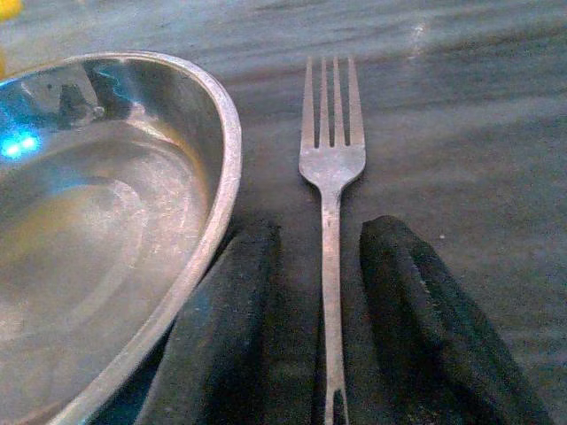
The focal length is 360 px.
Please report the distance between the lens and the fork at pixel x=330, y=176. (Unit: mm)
120 mm
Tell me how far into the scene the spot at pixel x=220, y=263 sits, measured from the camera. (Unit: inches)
2.9 in
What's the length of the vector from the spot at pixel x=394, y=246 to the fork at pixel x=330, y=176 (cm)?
4.2 cm
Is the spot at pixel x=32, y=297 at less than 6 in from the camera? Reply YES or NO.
YES
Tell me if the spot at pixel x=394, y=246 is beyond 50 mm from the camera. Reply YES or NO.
YES
